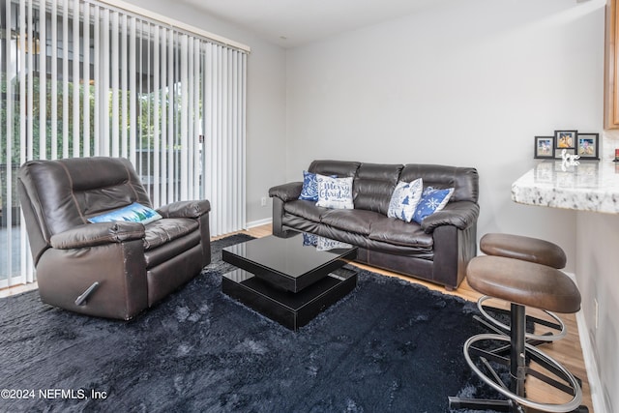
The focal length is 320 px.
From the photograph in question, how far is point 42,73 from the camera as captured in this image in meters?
2.65

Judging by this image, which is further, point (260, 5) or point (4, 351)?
point (260, 5)

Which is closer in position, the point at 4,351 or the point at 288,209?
the point at 4,351

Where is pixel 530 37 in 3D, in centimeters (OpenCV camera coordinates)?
(203, -155, 298)

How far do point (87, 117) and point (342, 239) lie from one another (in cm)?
263

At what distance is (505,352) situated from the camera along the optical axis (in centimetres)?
172

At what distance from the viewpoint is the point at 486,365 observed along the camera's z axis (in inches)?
62.5

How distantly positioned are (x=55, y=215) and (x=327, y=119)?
3.38 metres

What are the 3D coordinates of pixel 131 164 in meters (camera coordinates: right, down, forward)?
(-1.65, -0.39, 3.01)

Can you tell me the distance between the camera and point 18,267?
2719 mm

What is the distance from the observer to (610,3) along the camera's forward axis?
2.32 meters

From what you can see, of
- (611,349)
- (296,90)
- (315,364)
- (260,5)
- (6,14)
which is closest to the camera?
(611,349)

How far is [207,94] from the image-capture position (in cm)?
393

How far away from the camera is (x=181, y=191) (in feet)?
12.4

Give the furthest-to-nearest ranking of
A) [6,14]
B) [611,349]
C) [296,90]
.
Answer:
[296,90], [6,14], [611,349]

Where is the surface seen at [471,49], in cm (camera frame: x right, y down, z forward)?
(166, -160, 333)

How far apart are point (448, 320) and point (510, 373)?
2.22ft

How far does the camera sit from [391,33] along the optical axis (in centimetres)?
389

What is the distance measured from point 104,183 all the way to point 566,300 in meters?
3.04

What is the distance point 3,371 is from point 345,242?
2539mm

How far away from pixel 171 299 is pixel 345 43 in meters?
3.77

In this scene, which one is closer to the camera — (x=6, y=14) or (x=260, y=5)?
(x=6, y=14)

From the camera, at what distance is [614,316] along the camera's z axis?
3.93 feet
